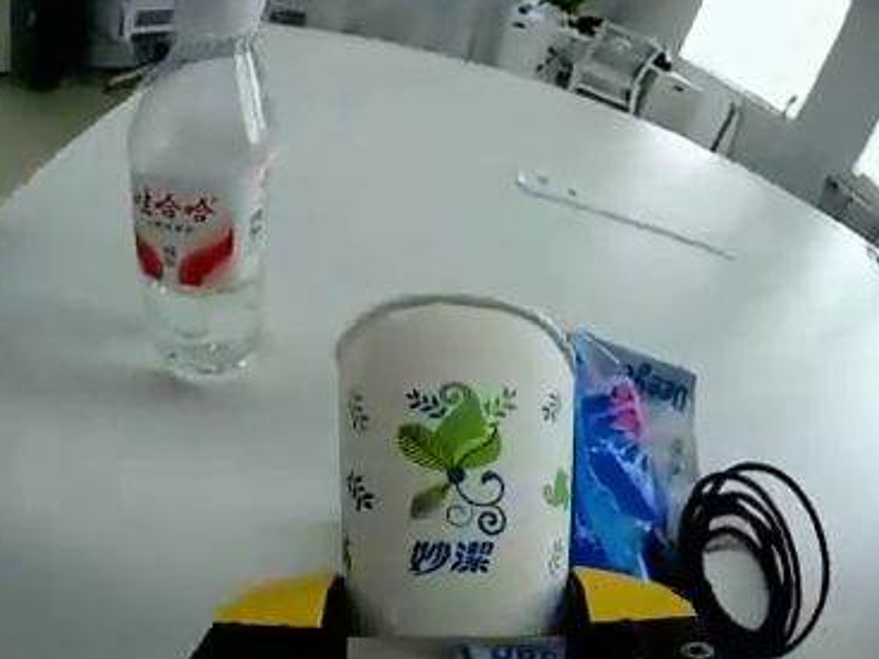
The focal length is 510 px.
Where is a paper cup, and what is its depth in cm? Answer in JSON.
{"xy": [455, 383], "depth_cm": 10.0}
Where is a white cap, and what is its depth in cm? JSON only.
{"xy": [220, 3], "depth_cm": 11.6}
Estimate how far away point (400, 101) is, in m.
0.589
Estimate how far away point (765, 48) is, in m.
2.722
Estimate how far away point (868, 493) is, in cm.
31.2
